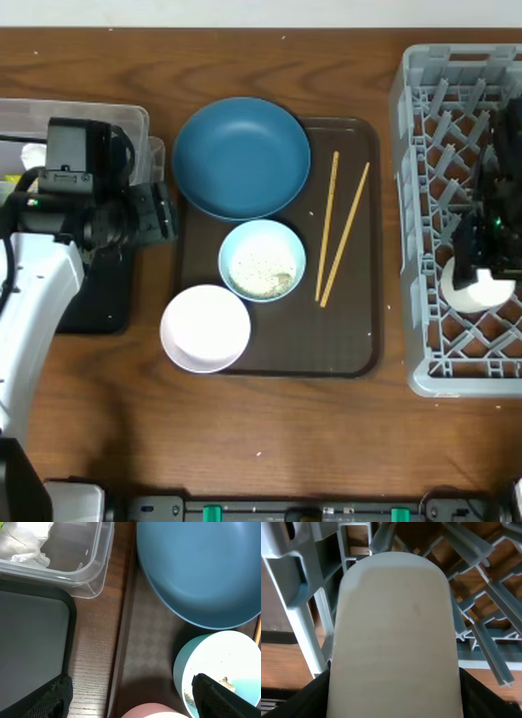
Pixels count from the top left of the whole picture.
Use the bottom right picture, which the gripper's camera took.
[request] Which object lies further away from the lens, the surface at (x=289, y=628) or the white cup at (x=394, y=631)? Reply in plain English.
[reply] The surface at (x=289, y=628) is farther.
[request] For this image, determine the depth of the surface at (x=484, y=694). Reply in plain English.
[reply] Roughly 6.6 centimeters from the viewpoint.
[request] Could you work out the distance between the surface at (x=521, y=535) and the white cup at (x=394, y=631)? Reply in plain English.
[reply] 13.3 centimeters or so.
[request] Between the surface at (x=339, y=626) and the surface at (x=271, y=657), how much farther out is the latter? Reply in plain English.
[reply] 20.4 centimeters.
